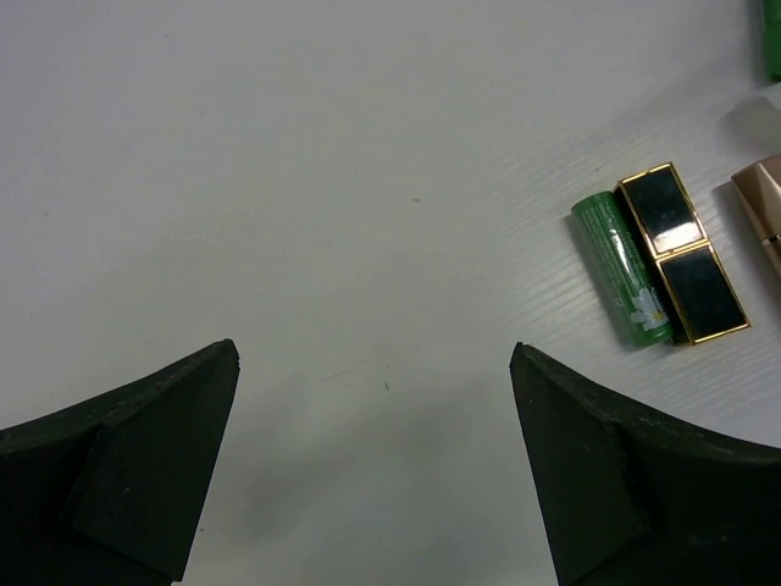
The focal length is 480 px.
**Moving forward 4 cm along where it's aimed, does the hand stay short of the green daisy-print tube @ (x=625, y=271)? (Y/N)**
Y

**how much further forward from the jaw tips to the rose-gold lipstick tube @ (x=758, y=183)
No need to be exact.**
8 cm along the approach axis.

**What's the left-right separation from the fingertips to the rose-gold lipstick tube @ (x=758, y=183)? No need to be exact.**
About 16 cm to the right, I think.

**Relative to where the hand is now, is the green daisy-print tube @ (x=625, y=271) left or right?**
Right, I think.

